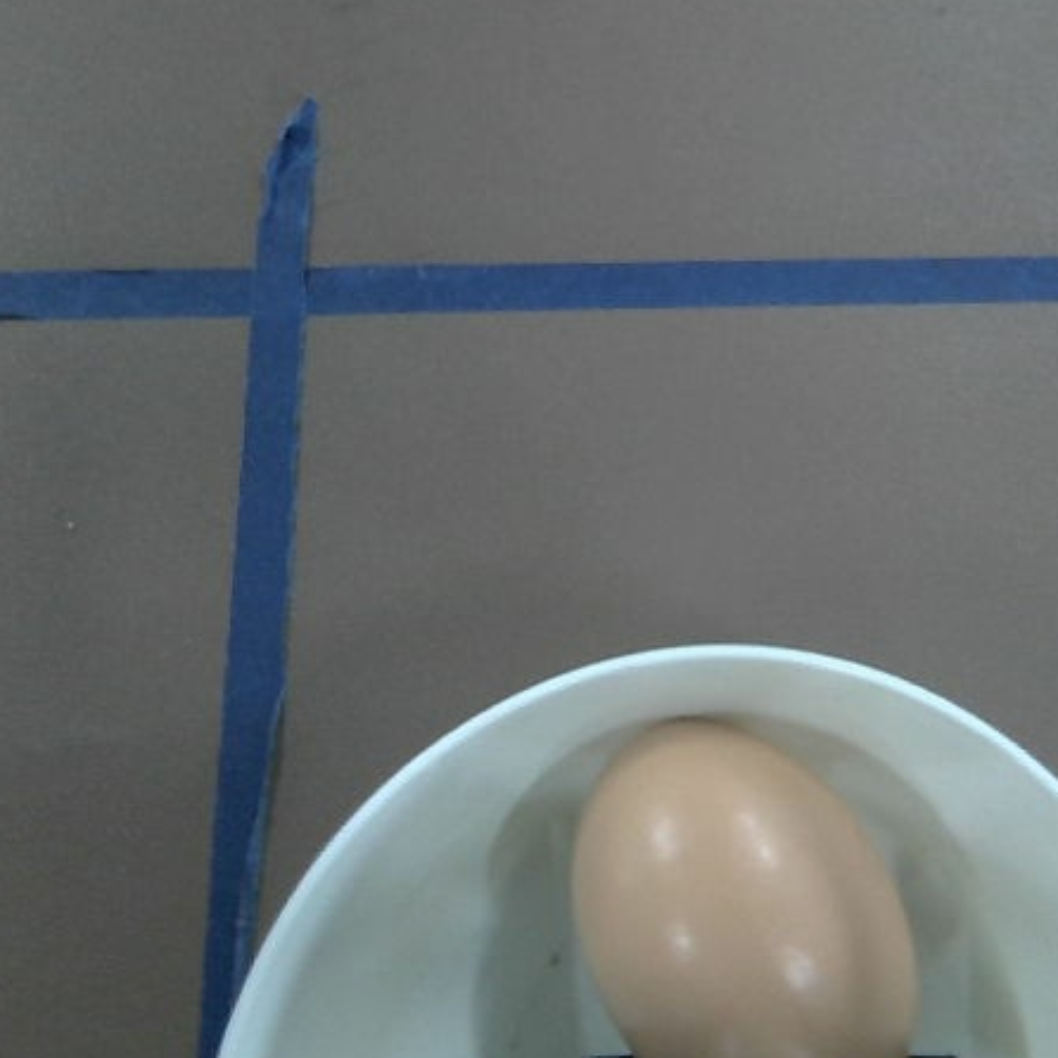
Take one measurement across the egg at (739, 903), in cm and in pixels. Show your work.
Real size ≈ 4.5 cm
Opposite edges: (575, 903), (902, 903)
Apparent size = 902 - 575 = 327 px
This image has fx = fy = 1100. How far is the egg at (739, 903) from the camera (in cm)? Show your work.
Distance = focal length × real size / apparent size = 1100 × 4.5 / 327 = 15.1 cm
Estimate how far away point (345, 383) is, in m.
0.203
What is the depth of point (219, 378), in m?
0.201
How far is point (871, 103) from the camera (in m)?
0.230
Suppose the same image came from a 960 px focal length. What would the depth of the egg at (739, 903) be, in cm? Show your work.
Distance = focal length × real size / apparent size = 960 × 4.5 / 327 = 13.2 cm
